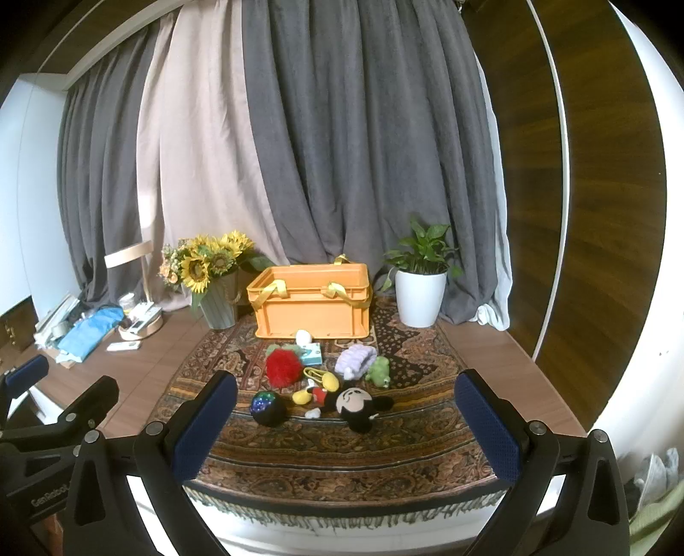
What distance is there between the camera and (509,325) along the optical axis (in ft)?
2.010

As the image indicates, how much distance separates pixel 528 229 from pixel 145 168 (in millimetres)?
1175

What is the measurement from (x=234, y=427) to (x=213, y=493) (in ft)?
0.445

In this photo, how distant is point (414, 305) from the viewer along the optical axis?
2.150 feet

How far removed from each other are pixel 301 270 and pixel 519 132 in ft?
2.359

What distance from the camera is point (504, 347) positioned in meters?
0.565

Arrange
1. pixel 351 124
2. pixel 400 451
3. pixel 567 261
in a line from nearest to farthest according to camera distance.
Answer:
1. pixel 400 451
2. pixel 567 261
3. pixel 351 124

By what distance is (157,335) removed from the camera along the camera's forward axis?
668 millimetres

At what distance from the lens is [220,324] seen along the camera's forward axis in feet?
2.302

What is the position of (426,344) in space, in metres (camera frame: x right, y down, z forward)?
(0.195, 0.121, 0.602)

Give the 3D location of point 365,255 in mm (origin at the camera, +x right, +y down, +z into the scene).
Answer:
(59, -111, 752)

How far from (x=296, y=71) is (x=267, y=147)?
0.828ft

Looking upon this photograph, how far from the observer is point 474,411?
0.084 metres

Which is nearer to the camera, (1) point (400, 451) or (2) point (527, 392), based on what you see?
(1) point (400, 451)

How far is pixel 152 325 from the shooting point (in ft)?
2.222

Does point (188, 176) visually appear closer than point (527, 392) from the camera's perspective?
No

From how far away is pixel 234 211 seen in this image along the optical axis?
724mm

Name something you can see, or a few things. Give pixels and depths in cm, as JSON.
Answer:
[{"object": "orange crate", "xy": [312, 304], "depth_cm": 61.3}, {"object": "small green frog toy", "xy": [378, 371], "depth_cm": 47.0}, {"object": "mouse plush", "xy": [351, 404], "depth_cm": 38.3}, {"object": "red fluffy pom-pom", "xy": [283, 366], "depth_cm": 47.5}, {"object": "potted plant", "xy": [421, 291], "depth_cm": 62.9}]
